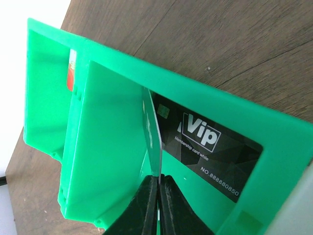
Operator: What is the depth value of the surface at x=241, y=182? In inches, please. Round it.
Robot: 4
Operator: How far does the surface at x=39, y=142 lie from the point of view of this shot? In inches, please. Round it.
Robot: 9
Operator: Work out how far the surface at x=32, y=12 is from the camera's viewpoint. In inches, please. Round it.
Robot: 11
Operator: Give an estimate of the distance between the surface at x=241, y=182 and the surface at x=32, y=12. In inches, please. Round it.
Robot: 14
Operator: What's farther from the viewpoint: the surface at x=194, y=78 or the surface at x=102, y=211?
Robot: surface at x=102, y=211
